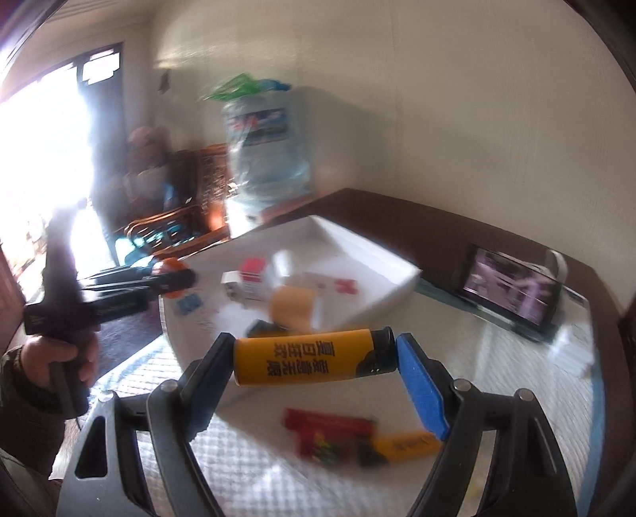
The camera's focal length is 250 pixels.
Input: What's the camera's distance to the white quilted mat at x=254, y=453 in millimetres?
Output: Its depth is about 159 mm.
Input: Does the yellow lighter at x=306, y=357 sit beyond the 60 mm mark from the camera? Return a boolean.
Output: true
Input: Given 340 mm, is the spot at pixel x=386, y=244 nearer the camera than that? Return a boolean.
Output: false
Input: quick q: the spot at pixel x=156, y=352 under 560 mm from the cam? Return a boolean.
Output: true
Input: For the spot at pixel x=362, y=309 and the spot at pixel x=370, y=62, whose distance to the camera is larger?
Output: Looks like the spot at pixel x=370, y=62.
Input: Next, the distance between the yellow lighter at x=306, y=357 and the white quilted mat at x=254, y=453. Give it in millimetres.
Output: Straight line: 136 mm.
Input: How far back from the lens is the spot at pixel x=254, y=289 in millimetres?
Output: Roughly 315 mm.
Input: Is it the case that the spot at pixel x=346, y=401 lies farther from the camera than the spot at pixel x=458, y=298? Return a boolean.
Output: false
